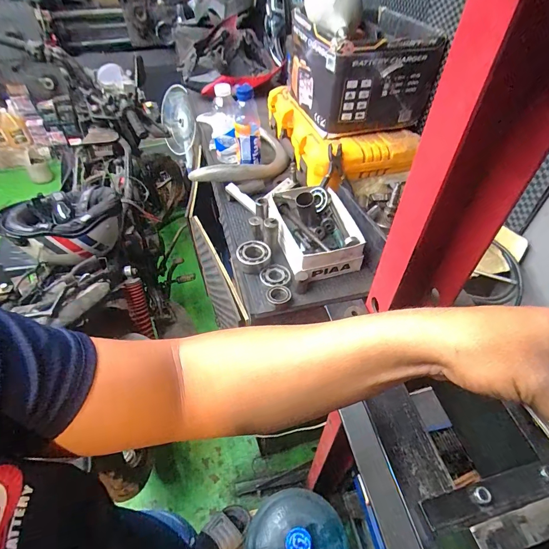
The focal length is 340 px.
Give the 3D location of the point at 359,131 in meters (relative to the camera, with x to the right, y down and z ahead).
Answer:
(0.208, -0.348, 0.829)

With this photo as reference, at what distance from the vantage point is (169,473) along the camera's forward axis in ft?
4.128

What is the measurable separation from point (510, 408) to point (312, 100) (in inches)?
29.54

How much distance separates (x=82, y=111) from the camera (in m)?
1.566

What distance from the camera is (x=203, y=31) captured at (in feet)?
4.734

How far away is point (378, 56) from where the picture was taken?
703mm

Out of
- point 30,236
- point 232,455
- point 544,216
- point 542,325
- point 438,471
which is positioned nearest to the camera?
point 542,325

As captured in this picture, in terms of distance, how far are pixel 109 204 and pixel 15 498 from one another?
31.69 inches

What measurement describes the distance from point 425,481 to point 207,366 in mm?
234

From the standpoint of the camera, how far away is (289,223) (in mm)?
741

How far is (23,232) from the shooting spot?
2.686 feet

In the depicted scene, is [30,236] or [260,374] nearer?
[260,374]

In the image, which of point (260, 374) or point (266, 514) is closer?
point (260, 374)

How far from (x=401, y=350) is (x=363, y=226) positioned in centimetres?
51.0

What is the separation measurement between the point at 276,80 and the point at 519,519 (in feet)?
4.367

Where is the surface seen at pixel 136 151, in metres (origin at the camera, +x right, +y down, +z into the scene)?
(-0.639, -0.572, 1.582)

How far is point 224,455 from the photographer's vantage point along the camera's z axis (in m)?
1.295

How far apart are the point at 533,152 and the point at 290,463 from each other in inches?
50.09

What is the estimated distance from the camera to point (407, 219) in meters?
0.341

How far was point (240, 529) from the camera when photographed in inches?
43.83

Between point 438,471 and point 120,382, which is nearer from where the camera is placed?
point 120,382

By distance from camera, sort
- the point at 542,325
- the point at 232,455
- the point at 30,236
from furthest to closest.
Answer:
the point at 232,455 → the point at 30,236 → the point at 542,325

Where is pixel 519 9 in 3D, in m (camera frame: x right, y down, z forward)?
(0.144, -0.155, 0.200)
